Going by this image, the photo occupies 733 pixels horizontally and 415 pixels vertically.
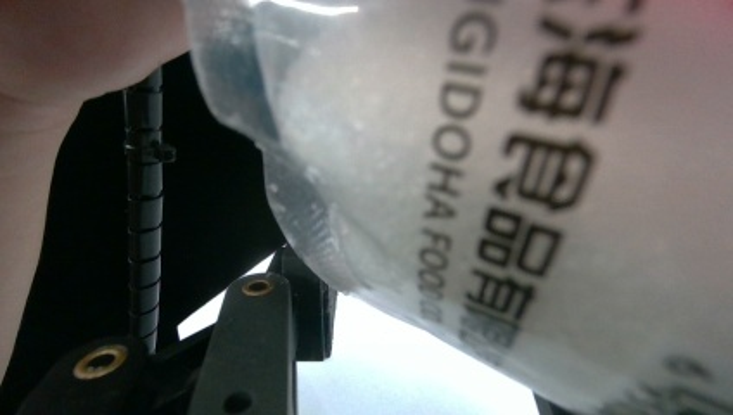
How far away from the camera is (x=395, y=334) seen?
0.280 meters

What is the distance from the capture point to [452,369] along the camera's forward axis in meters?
0.243

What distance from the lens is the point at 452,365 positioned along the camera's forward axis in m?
0.245

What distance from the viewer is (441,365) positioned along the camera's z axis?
0.247 metres

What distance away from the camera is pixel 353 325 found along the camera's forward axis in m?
0.302

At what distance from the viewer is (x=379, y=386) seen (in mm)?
255

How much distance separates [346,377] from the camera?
0.270 metres

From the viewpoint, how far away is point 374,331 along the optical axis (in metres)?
0.290

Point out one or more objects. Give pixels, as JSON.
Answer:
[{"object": "packet", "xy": [483, 173]}]
